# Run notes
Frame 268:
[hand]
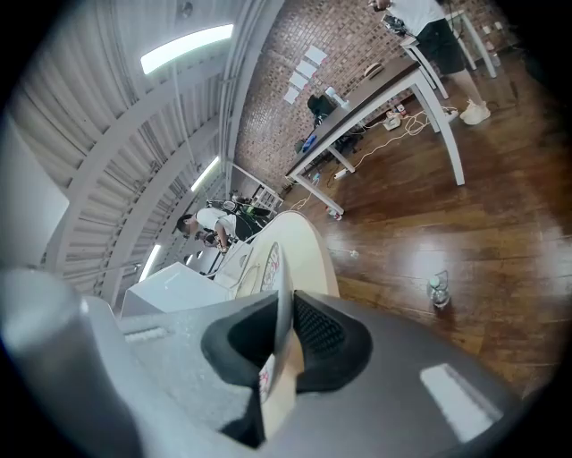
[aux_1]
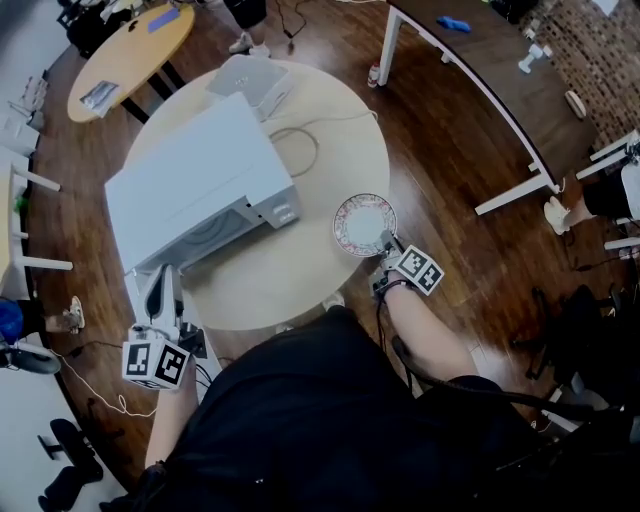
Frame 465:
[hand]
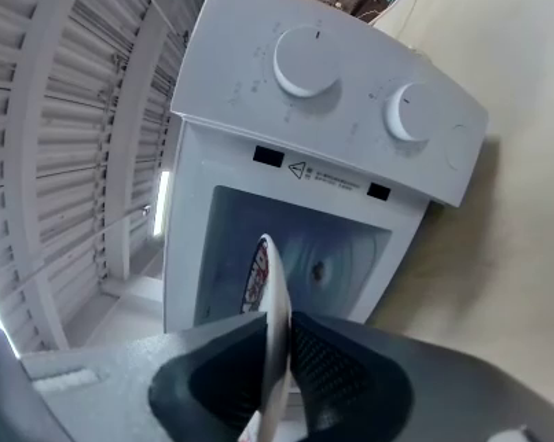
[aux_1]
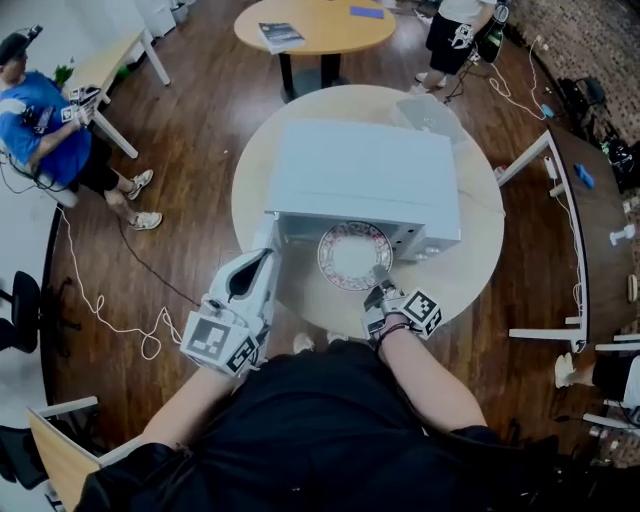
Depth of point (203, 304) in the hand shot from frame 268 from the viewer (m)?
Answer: 0.28 m
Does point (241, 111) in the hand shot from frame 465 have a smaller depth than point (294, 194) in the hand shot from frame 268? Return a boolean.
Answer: true
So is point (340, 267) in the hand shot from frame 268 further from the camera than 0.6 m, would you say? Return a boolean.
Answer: true
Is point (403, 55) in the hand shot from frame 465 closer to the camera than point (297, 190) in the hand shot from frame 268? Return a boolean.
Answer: true
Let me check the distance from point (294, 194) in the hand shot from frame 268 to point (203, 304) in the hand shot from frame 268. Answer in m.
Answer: 3.51 m
